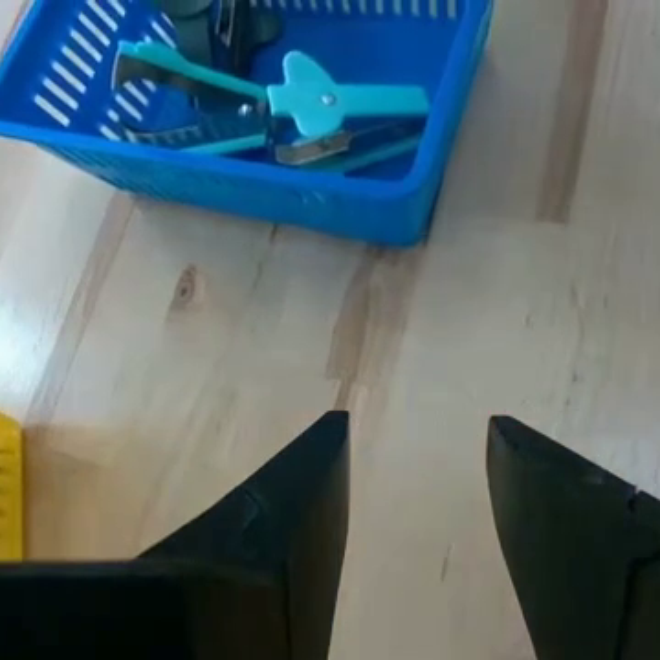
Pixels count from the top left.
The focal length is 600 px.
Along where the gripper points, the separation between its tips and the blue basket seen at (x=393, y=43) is 0.159 m.
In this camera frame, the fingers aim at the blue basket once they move up.
